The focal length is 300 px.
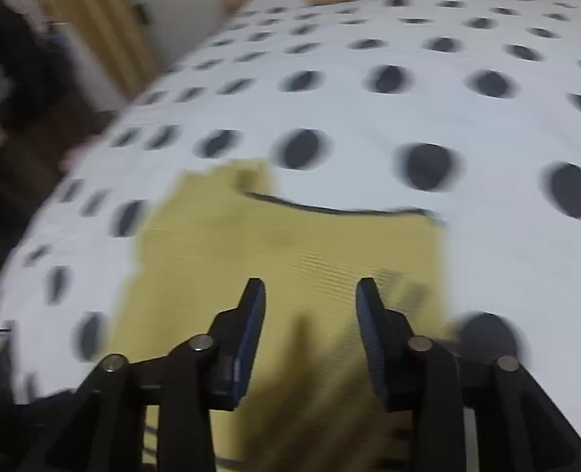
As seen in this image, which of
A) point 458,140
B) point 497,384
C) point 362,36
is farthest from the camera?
point 362,36

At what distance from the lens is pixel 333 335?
6.95 inches

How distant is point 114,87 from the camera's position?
116.6 centimetres

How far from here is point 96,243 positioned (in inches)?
14.91

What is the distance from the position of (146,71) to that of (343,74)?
168.2cm

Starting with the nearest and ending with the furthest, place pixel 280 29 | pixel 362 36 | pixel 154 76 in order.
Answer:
pixel 362 36
pixel 280 29
pixel 154 76

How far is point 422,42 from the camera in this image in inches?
15.65

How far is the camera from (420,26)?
1.446 feet

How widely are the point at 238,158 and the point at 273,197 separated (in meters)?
0.103

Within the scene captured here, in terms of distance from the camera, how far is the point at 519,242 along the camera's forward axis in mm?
177

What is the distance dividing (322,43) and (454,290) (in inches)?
21.28

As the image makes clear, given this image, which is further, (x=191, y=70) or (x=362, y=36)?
(x=191, y=70)

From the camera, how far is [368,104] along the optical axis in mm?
336

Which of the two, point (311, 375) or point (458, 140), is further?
point (458, 140)

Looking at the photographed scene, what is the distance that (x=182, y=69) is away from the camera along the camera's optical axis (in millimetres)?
749

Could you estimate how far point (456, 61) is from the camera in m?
0.334

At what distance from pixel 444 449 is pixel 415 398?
0.023m

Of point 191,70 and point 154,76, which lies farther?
point 154,76

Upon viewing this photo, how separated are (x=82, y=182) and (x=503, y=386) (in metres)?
0.698

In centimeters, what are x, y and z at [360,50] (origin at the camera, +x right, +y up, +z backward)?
(11.8, 31.8, -44.1)

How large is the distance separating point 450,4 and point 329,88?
0.477m

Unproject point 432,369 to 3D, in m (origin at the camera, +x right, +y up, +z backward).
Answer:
(0.035, -0.035, -0.066)

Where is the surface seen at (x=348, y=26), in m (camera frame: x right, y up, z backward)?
(0.123, 0.463, -0.544)
